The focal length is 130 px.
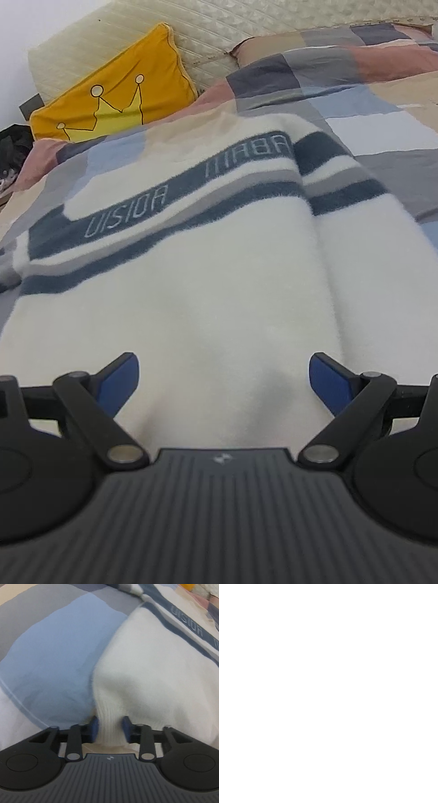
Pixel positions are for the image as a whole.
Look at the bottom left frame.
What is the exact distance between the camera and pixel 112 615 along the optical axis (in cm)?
23.1

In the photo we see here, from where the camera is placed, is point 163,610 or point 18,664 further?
point 163,610

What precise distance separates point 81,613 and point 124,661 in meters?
0.143

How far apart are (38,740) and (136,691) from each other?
12.5cm

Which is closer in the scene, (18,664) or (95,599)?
(18,664)

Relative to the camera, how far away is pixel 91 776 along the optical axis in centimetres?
4.9

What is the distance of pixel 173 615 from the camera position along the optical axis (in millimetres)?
288

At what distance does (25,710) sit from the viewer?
5.42 inches

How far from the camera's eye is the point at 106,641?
202mm

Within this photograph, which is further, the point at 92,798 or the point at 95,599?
the point at 95,599

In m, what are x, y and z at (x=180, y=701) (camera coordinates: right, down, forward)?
(0.112, 0.014, 0.175)

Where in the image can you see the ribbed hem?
[109, 729]

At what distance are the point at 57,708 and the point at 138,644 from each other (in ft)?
0.527

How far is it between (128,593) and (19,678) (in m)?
0.354

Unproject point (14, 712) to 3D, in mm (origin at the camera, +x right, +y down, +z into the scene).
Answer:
(-127, 26, 132)

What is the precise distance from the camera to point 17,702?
136 mm

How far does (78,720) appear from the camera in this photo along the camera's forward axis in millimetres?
154

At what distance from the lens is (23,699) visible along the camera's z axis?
140 mm
